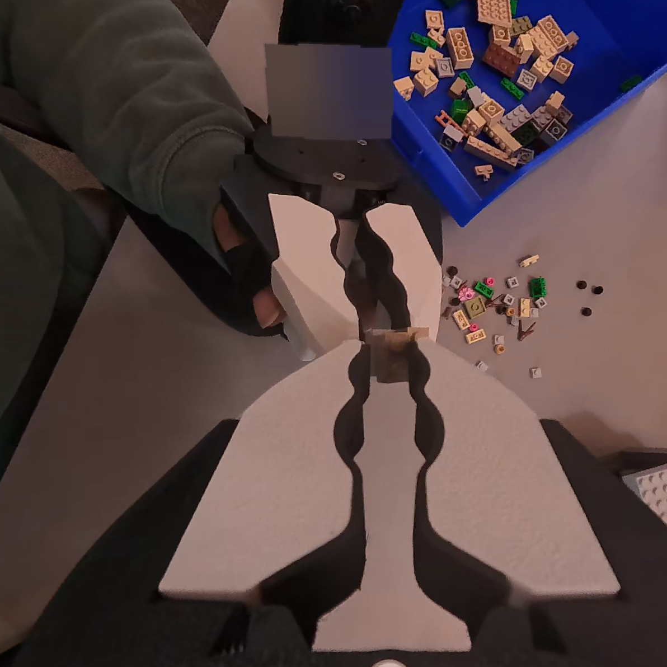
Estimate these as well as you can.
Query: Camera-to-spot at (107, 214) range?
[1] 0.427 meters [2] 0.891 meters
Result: [1] 0.427 meters
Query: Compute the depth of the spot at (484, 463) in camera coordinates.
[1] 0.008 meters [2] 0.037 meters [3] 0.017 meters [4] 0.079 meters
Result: [4] 0.079 meters
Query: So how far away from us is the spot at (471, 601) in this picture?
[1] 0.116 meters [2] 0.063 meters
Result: [2] 0.063 meters
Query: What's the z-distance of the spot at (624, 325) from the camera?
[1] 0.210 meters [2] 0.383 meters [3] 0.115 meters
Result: [2] 0.383 meters
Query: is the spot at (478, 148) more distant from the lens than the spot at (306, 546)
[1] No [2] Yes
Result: [2] Yes
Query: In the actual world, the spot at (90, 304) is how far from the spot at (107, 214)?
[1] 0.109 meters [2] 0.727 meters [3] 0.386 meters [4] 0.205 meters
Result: [1] 0.109 meters
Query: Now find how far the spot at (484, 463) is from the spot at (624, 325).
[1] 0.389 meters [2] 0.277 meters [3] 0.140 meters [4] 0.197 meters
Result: [1] 0.389 meters
